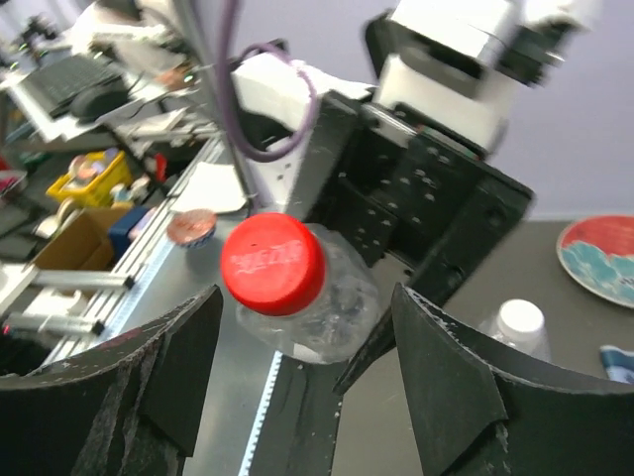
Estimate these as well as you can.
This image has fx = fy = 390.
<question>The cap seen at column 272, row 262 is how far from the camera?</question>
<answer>Somewhere near 4.3in.</answer>
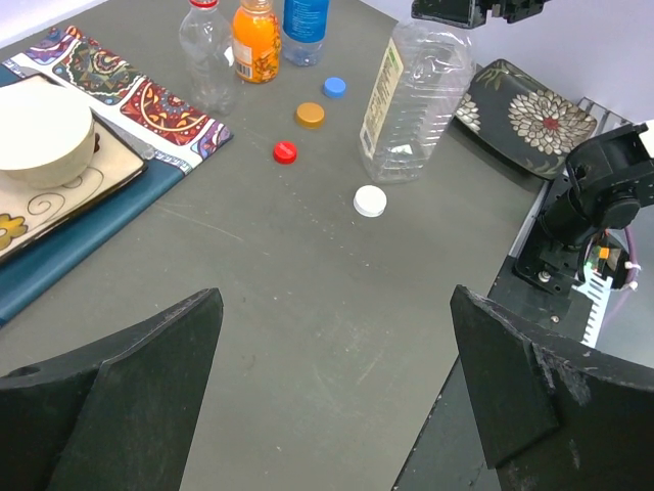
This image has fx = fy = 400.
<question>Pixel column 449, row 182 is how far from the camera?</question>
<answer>Somewhere near 21.3in.</answer>
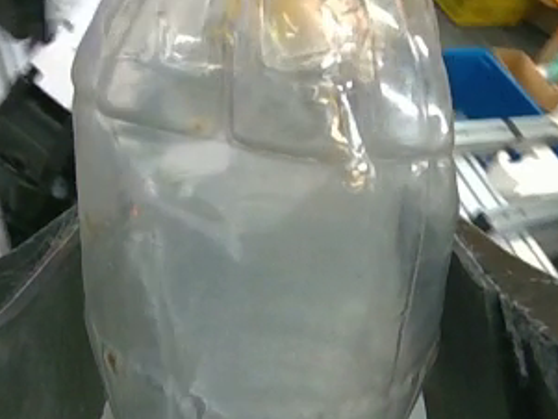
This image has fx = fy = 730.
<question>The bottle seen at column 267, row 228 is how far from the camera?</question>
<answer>Somewhere near 3.4in.</answer>
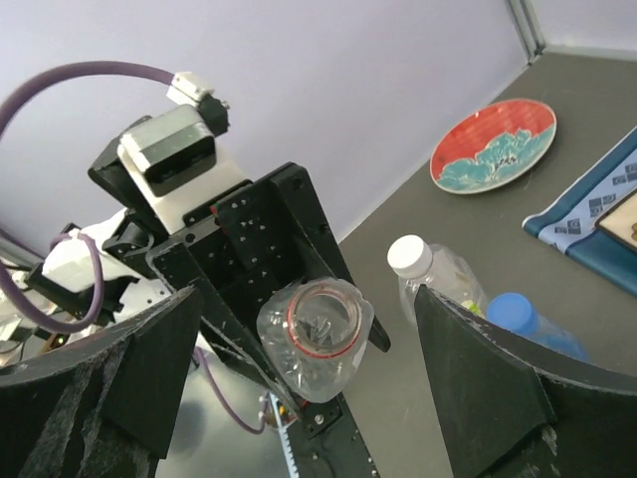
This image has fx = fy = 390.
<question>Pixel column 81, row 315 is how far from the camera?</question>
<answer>Somewhere near 20.2in.</answer>
